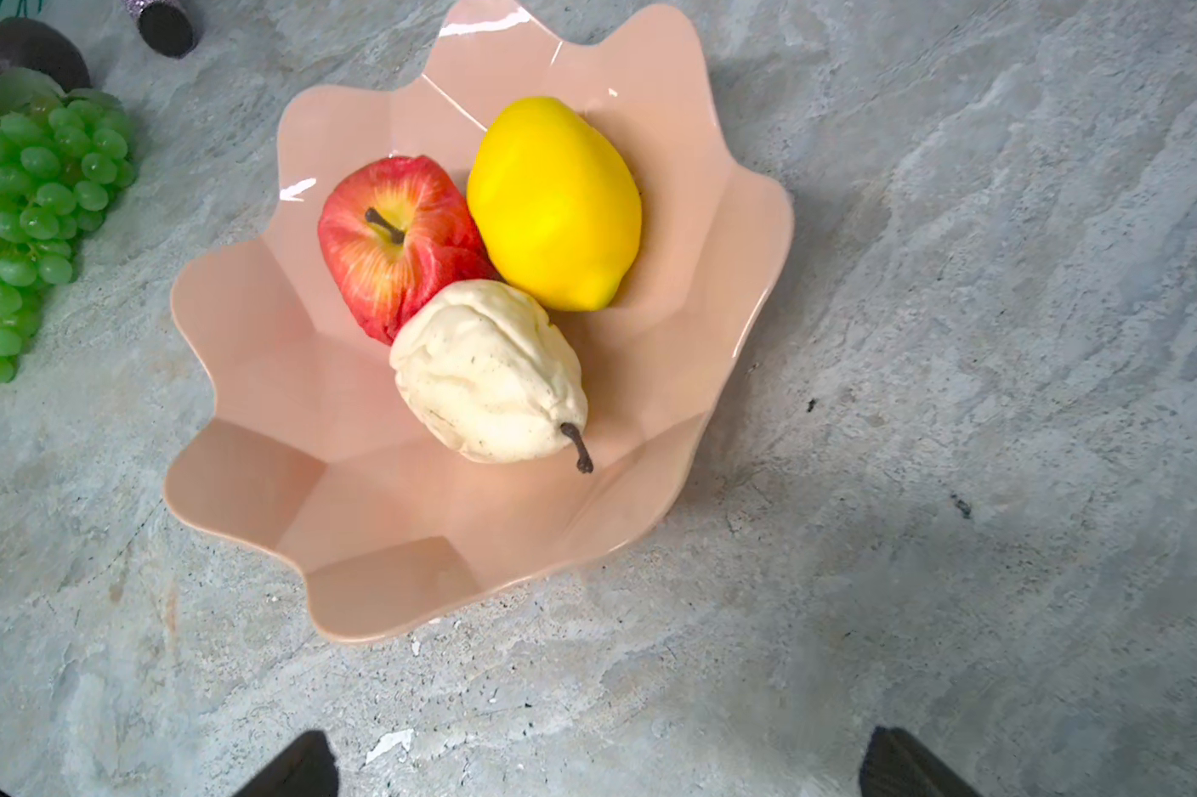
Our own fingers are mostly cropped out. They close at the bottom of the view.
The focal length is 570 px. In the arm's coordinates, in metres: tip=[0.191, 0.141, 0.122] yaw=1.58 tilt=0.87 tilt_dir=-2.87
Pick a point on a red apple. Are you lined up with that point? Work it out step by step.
Red apple: at (401, 242)
Where the gripper would land if lowered vertically: (690, 712)
Offset right in the picture ≈ -0.091 m
Offset up in the picture ≈ 0.155 m
Picture right, in the arm's axes = (cos(yaw), sin(yaw)) = (cos(1.58), sin(1.58)) = (-0.009, 1.000)
Picture up, in the arm's axes = (-sin(yaw), cos(yaw)) = (-1.000, -0.009)
Move = offset right · picture right + offset up · picture up = -0.091 · (-0.009, 1.000) + 0.155 · (-1.000, -0.009) = (-0.154, -0.092) m
Target = tip + move = (0.191, 0.141) + (-0.154, -0.092) = (0.037, 0.049) m
Length of the move = √((-0.154)² + (-0.092)²) = 0.179 m
Lined up (within 0.02 m)? 0.179 ≥ 0.02, so no
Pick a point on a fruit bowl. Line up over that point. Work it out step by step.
Fruit bowl: at (311, 472)
Where the gripper would land if lowered vertically: (690, 712)
Offset right in the picture ≈ -0.149 m
Offset up in the picture ≈ 0.086 m
Picture right, in the arm's axes = (cos(yaw), sin(yaw)) = (cos(1.58), sin(1.58)) = (-0.009, 1.000)
Picture up, in the arm's axes = (-sin(yaw), cos(yaw)) = (-1.000, -0.009)
Move = offset right · picture right + offset up · picture up = -0.149 · (-0.009, 1.000) + 0.086 · (-1.000, -0.009) = (-0.085, -0.150) m
Target = tip + move = (0.191, 0.141) + (-0.085, -0.150) = (0.106, -0.009) m
Length of the move = √((-0.085)² + (-0.150)²) = 0.172 m
Lined up already (within 0.02 m)? 0.172 ≥ 0.02, so no
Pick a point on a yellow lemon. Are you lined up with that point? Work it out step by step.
Yellow lemon: at (554, 200)
Where the gripper would land if lowered vertically: (690, 712)
Offset right in the picture ≈ -0.030 m
Offset up in the picture ≈ 0.161 m
Picture right, in the arm's axes = (cos(yaw), sin(yaw)) = (cos(1.58), sin(1.58)) = (-0.009, 1.000)
Picture up, in the arm's axes = (-sin(yaw), cos(yaw)) = (-1.000, -0.009)
Move = offset right · picture right + offset up · picture up = -0.030 · (-0.009, 1.000) + 0.161 · (-1.000, -0.009) = (-0.161, -0.031) m
Target = tip + move = (0.191, 0.141) + (-0.161, -0.031) = (0.030, 0.110) m
Length of the move = √((-0.161)² + (-0.031)²) = 0.164 m
Lined up (within 0.02 m)? 0.164 ≥ 0.02, so no
